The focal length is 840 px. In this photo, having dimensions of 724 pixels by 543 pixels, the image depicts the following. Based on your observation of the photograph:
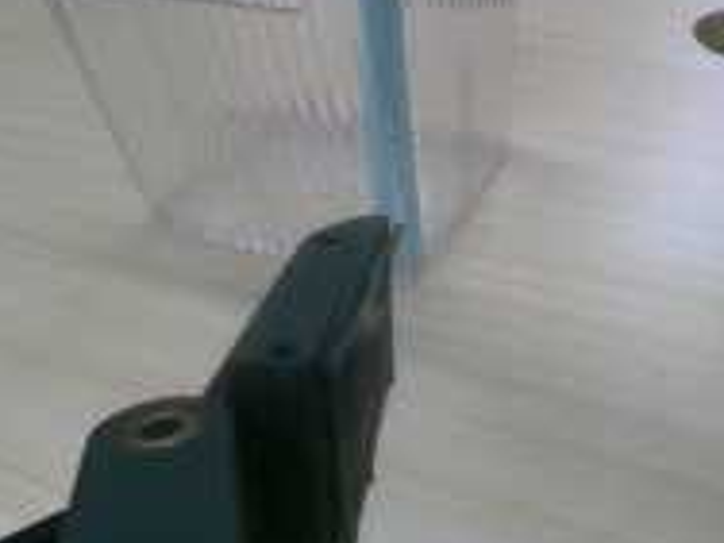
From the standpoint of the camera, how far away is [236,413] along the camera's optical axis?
0.244ft

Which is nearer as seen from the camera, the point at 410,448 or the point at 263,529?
the point at 263,529

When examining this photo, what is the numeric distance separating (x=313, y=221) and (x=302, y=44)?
0.199ft

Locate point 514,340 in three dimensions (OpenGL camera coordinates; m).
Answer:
(0.041, -0.019, -0.223)

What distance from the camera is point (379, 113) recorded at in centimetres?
20.2

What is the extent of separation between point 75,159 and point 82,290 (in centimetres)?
7.5

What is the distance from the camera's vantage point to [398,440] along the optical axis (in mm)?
206

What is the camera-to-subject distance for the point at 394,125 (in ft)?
0.676

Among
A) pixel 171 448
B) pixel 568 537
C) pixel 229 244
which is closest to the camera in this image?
pixel 171 448

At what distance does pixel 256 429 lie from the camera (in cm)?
7.4

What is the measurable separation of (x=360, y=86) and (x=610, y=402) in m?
0.098

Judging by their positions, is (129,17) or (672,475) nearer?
(672,475)

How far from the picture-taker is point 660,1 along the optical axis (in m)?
0.357

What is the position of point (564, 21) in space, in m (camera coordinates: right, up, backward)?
(0.089, 0.110, -0.353)

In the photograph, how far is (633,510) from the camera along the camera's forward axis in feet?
0.593

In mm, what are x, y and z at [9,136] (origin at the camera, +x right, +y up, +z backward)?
(-132, 52, -340)

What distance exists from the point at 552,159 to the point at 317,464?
0.734ft

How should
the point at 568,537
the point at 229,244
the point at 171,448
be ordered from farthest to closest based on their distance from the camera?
the point at 229,244 > the point at 568,537 > the point at 171,448

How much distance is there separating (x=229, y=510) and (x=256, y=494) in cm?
1.5

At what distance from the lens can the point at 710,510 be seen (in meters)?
0.177

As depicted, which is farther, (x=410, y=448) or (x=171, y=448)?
(x=410, y=448)

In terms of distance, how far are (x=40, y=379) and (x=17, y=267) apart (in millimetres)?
52

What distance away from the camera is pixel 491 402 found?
0.209m
